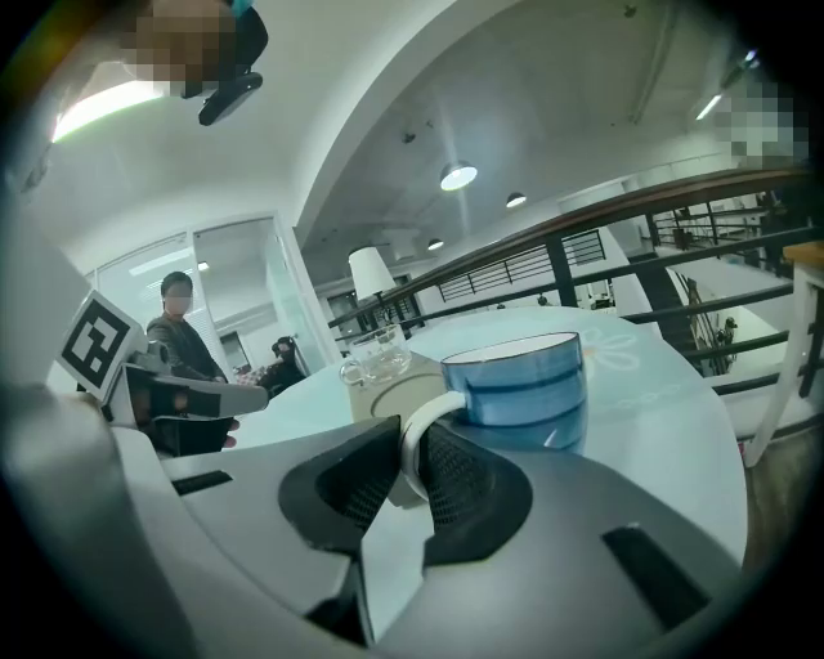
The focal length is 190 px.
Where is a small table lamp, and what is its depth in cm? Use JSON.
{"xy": [370, 273], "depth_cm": 65.9}
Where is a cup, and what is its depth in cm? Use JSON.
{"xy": [524, 388], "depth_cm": 7.7}
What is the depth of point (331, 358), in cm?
190.0
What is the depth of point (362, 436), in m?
0.079
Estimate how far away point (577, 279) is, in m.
0.550
